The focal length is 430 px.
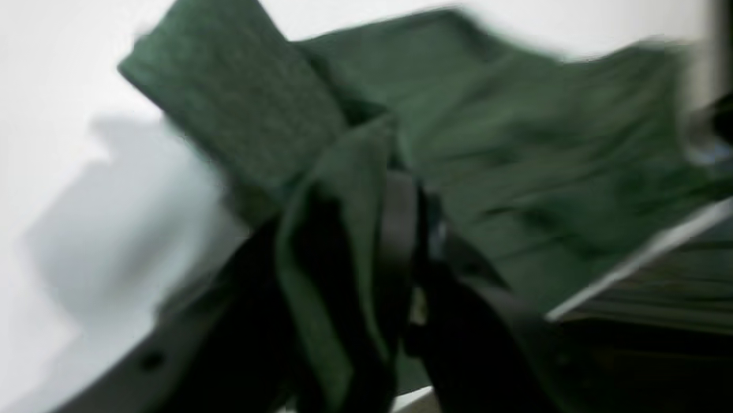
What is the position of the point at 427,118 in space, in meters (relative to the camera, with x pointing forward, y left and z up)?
(0.238, -0.033, 0.048)

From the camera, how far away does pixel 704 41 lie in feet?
1.64

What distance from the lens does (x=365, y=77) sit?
8.95 inches

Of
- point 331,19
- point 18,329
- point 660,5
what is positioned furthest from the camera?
point 660,5

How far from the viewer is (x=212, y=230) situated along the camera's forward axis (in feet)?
0.59

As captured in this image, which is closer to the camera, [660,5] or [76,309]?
[76,309]

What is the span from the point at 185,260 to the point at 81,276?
36mm

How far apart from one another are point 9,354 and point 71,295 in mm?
25

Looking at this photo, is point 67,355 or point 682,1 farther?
point 682,1

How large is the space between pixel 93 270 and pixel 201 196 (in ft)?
0.15

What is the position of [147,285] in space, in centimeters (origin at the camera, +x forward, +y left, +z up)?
(16.6, 8.5, -3.1)

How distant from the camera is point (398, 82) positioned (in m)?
0.24

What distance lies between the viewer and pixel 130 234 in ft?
0.53

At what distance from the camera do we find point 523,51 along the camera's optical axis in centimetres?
30.1

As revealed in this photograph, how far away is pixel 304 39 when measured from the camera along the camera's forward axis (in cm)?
20.6

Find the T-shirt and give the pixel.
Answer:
[488,147]

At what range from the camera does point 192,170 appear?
17.6 cm
